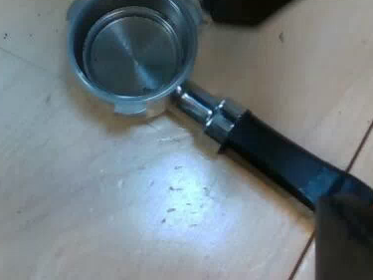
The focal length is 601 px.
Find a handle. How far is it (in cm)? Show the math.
Pixel: (280, 157)
Edge pixels: (286, 191), (310, 153)
Size in the image = √((310 − 286)² + (191 − 153)²) = 45 px
True size ≈ 2.1 cm
Depth = focal length × true size / size in the image = 601 × 2.1 / 45 = 28.0 cm
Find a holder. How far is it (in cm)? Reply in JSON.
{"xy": [133, 47], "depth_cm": 29.5}
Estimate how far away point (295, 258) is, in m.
0.290
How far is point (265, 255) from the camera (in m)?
0.290
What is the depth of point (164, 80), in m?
0.292
